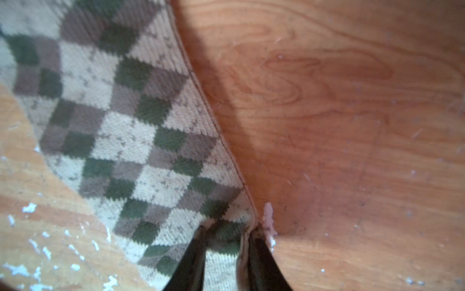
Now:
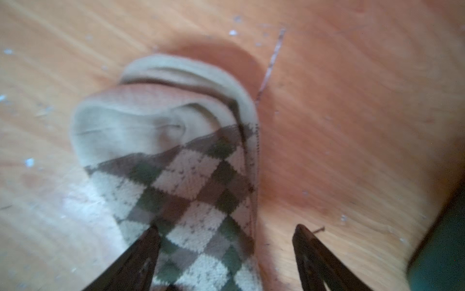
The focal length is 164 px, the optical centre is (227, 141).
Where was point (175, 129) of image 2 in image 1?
out of view
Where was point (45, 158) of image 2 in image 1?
out of view
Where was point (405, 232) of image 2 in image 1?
out of view
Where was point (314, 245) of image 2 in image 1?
on the gripper
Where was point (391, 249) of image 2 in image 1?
out of view
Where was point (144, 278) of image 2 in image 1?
on the gripper
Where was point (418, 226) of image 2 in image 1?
out of view
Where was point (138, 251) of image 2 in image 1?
on the gripper
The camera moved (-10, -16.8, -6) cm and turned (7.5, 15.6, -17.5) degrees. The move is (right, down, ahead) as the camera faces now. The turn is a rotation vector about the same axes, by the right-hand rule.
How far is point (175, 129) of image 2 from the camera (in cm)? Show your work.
Same point in image 1: out of view, so can't triangulate
Depth ≈ 9.2 cm
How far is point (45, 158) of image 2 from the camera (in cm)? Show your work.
Same point in image 1: out of view, so can't triangulate
Depth ≈ 9.2 cm
